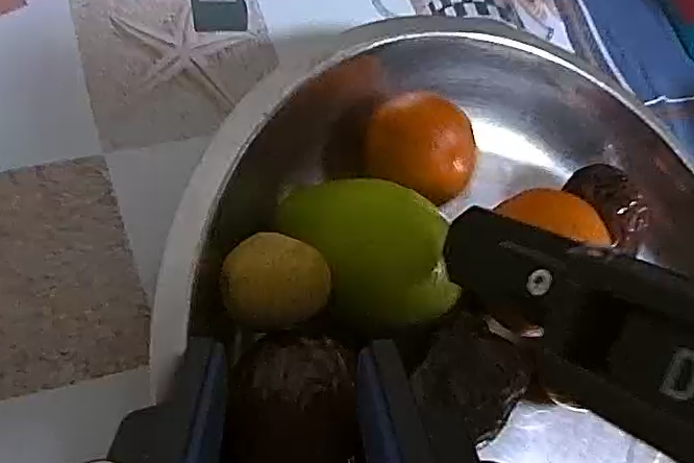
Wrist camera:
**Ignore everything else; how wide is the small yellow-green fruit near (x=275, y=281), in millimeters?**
25mm

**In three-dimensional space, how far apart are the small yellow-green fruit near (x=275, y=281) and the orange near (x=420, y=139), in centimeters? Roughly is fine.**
7cm

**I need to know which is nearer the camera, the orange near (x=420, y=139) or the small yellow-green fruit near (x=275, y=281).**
the small yellow-green fruit

